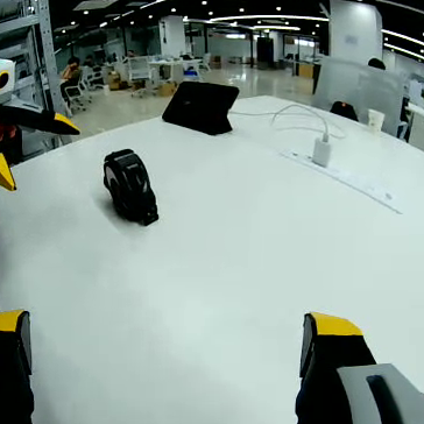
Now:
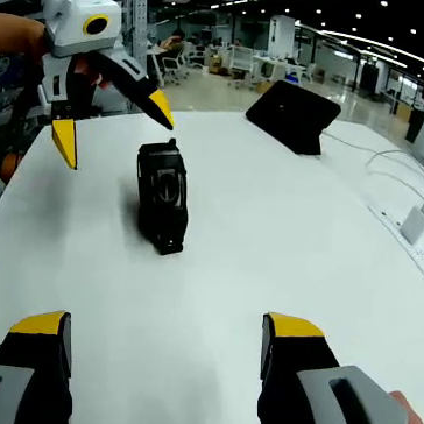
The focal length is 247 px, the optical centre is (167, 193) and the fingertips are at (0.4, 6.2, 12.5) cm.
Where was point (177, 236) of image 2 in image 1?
[152, 208]
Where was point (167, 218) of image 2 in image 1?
[142, 197]
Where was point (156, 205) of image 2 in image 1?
[133, 191]
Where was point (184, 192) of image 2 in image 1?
[147, 178]
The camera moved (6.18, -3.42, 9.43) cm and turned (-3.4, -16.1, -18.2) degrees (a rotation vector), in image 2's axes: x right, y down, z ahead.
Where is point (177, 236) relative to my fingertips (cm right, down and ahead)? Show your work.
Same point in image 1: (152, 208)
Lens distortion: small
Without the rotation = (152, 208) rotated by (3.4, 16.1, 18.2) degrees = (219, 199)
Parallax in x = 219 - 177 = 42 px
Pixels from centre = 219 - 167 = 52 px
Depth = (focal length × move right - pixels from centre × move ahead) / parallax = (247 × 6.18 - 52 × 9.43) / 42 = (1526.46 - 490.36) / 42 = 1036.1 / 42 = 24.7 cm
Right of the camera = (x - centre x) × depth / focal length = (177 - 167) × 24.7 / 247 = 1.0 cm
Down from the camera = (y - centre y) × depth / focal length = (236 - 193) × 24.7 / 247 = 4.3 cm
From the fingertips = (right, down, depth) - fingertips = (1.0, 4.3, 24.7) - (0.4, 6.2, 12.5) = (0.6, -1.9, 12.2) cm
Between the fingers? no
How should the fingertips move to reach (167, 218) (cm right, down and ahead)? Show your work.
Same point in image 1: (142, 197)
Lens distortion: small
Without the rotation = (142, 197) rotated by (3.4, 16.1, 18.2) degrees = (213, 185)
Parallax in x = 213 - 167 = 46 px
Pixels from centre = 213 - 167 = 46 px
Depth = (focal length × move right - pixels from centre × move ahead) / parallax = (247 × 6.18 - 46 × 9.43) / 46 = (1526.46 - 433.78) / 46 = 1092.68 / 46 = 23.8 cm
Right of the camera = (x - centre x) × depth / focal length = (167 - 167) × 23.8 / 247 = 0.0 cm
Down from the camera = (y - centre y) × depth / focal length = (218 - 193) × 23.8 / 247 = 2.4 cm
From the fingertips = (right, down, depth) - fingertips = (0.0, 2.4, 23.8) - (0.4, 6.2, 12.5) = (-0.4, -3.8, 11.3) cm
Between the fingers? no
